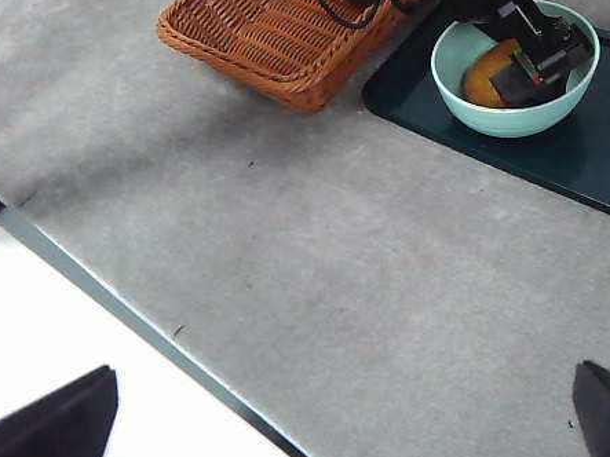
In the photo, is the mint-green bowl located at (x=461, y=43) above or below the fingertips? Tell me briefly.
The mint-green bowl located at (x=461, y=43) appears above the fingertips in the photo.
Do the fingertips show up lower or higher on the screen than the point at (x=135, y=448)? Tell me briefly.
The fingertips are higher in the picture.
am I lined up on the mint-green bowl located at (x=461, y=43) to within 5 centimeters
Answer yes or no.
No
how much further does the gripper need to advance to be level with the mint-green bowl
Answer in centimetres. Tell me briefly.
Close to 40.5 centimeters.
